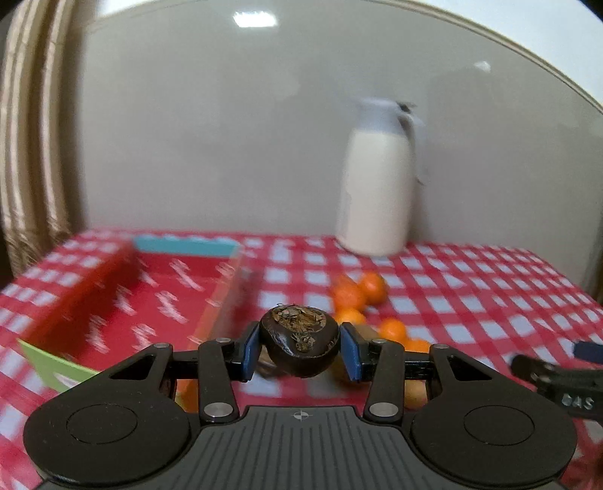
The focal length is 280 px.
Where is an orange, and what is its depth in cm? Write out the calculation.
Pixel: (373, 285)
Edges: (367, 272), (381, 303)
Apparent size = √((381 − 367)² + (303 − 272)²) = 34 px
Actual size ≈ 4.2 cm
Distance from the camera = focal length × actual size ÷ apparent size = 280 × 4.2 ÷ 34 = 34.6 cm
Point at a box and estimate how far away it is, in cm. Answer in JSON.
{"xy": [172, 290], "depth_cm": 33.7}
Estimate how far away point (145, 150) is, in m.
0.508
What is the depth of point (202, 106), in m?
0.477
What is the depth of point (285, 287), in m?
0.370
